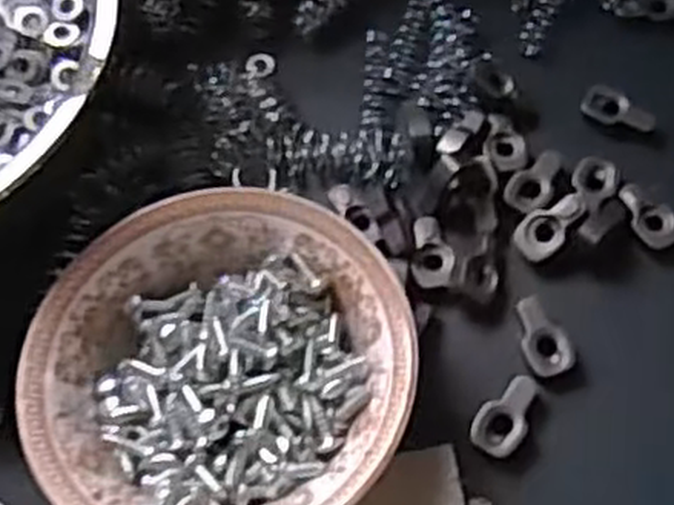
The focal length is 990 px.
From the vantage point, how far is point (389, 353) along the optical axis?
0.325 meters

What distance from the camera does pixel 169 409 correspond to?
1.095ft

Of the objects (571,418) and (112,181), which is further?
(112,181)

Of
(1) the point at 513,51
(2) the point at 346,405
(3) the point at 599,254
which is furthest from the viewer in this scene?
(1) the point at 513,51

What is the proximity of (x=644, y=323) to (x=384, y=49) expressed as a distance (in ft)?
0.508

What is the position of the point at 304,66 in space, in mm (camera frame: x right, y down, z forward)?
(-14, -81, 431)

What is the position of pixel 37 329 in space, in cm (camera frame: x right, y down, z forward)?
(-9.6, 2.4, 33.2)

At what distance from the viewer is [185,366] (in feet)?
1.099

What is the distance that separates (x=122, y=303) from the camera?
34.9 centimetres

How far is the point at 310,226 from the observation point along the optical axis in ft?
1.134

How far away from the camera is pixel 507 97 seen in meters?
0.395

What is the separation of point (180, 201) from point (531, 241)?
0.427ft

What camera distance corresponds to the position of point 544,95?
405 mm

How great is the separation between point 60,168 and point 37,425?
107mm

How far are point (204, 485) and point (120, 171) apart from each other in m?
0.134

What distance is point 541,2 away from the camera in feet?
1.377

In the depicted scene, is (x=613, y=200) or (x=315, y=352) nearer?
(x=315, y=352)

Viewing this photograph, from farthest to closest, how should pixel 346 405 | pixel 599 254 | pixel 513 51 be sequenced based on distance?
pixel 513 51 > pixel 599 254 > pixel 346 405

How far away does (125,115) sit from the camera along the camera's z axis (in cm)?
40.5

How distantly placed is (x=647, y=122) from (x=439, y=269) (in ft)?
0.347

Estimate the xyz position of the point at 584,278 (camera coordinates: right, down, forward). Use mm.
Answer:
(94, 10, 372)

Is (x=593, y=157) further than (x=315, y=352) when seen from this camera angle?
Yes

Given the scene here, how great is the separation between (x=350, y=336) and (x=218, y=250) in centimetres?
5.7
